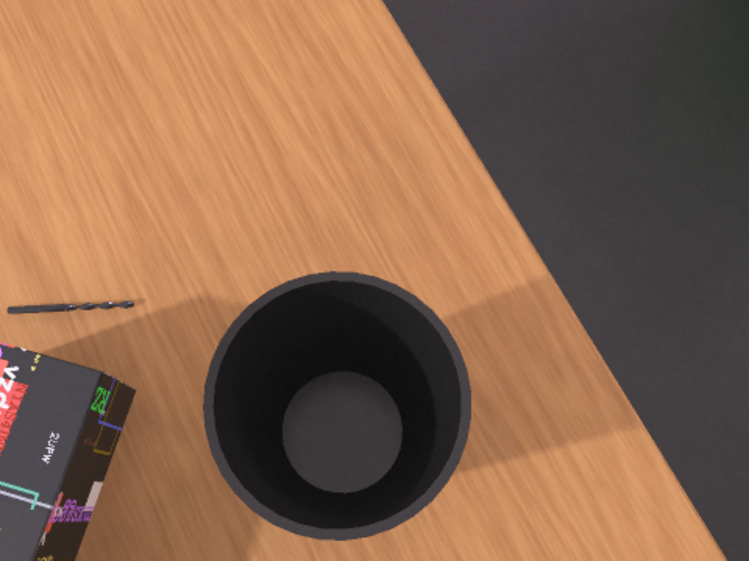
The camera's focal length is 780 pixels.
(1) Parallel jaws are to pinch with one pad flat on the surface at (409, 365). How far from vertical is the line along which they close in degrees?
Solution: 83
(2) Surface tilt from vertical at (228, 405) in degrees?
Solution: 7
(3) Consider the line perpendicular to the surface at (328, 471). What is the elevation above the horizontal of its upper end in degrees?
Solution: 90
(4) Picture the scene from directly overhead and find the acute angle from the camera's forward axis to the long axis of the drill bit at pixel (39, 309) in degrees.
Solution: 82
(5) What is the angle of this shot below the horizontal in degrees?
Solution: 73
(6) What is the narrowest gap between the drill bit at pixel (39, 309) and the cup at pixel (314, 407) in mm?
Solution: 77
